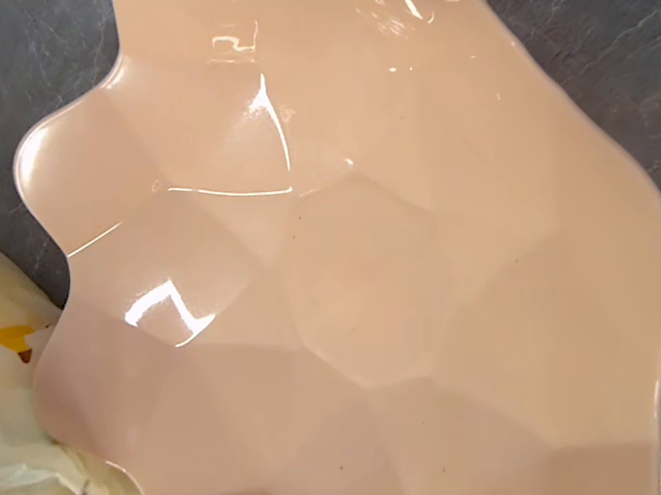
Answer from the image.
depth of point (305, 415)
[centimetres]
Close to 28.8 centimetres.
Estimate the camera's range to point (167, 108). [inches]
10.2 inches from the camera.
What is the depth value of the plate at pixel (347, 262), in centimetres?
The camera is 26.7 centimetres from the plate at pixel (347, 262).
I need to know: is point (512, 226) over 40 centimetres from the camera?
No.
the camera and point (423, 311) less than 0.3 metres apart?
Yes.
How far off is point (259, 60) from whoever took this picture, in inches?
About 9.4 inches.
